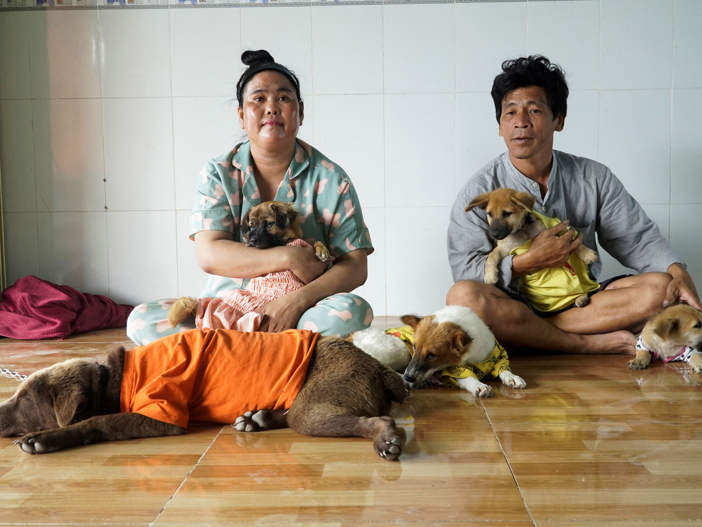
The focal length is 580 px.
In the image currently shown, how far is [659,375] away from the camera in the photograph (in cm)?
253

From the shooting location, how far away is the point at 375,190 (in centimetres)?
450

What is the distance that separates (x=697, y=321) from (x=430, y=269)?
2.17 m

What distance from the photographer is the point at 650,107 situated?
170 inches

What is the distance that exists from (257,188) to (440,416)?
1.46m

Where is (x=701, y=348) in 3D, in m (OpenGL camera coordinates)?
(1.60, -0.39, -2.65)

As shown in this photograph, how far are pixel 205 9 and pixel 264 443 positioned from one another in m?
3.69

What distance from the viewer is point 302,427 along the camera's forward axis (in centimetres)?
180

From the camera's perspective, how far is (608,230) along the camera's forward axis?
10.6ft

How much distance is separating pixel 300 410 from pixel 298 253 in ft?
3.08

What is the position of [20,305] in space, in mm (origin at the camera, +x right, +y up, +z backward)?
(-2300, -295, -4049)

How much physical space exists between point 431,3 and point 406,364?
2.97 meters

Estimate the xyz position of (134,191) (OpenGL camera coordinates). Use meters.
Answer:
(-1.71, 0.57, -4.57)

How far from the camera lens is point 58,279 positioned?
4.65m

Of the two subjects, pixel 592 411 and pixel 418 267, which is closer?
pixel 592 411

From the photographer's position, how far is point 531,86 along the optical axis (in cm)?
309

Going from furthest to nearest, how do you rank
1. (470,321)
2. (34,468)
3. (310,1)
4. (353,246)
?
(310,1)
(353,246)
(470,321)
(34,468)

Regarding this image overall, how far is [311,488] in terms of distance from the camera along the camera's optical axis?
145 centimetres

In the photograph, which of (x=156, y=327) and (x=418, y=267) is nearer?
(x=156, y=327)

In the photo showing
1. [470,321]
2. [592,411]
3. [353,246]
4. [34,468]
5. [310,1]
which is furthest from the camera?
[310,1]

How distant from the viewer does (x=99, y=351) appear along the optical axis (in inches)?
132

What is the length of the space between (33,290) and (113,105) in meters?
1.52

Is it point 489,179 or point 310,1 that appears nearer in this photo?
point 489,179
